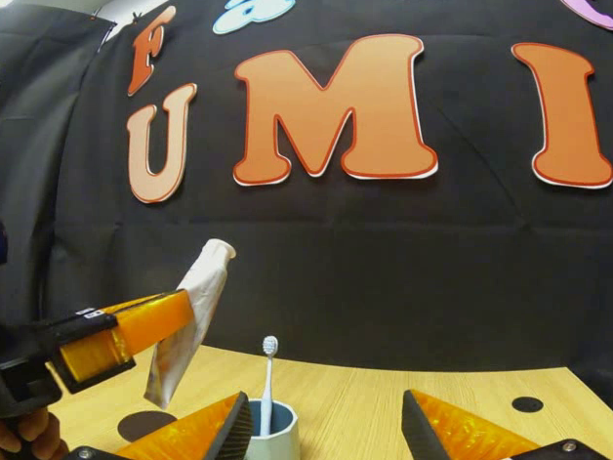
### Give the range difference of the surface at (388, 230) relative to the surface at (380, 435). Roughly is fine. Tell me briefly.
By about 0.17 m.

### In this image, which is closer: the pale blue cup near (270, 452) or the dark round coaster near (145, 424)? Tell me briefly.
the pale blue cup

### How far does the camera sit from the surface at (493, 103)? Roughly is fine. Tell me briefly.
That's 0.39 m.

